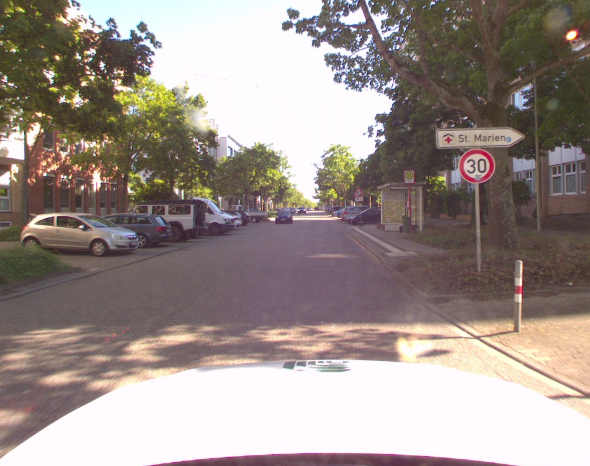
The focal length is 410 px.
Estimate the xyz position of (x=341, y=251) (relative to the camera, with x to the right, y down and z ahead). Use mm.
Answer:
(1723, 626, 14731)

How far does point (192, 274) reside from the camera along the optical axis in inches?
385

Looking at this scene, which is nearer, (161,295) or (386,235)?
(161,295)

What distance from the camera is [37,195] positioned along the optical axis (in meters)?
27.0

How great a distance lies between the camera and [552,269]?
679cm

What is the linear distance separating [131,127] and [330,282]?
77.6ft

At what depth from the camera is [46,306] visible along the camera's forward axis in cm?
693

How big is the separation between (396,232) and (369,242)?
5.21 meters

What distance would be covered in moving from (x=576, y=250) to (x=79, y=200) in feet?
110

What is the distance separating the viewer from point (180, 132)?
27.4 metres

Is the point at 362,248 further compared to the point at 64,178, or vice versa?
the point at 64,178

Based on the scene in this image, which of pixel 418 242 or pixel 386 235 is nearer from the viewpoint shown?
pixel 418 242

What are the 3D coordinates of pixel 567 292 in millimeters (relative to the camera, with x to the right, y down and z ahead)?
(4351, 932, 6352)

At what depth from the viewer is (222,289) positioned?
788cm

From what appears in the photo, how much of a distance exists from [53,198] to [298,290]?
27210 millimetres

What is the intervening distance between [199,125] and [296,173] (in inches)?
1563

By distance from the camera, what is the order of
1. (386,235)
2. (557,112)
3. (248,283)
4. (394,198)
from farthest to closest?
(394,198) > (386,235) > (557,112) > (248,283)

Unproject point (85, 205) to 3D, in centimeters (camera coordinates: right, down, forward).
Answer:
(-1637, -223, 3252)

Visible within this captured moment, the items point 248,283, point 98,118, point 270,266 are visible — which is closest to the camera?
point 248,283

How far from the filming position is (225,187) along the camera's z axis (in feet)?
168

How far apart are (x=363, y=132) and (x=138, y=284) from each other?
17485 mm

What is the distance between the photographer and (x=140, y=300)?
7152 mm

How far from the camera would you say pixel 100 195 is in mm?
34576
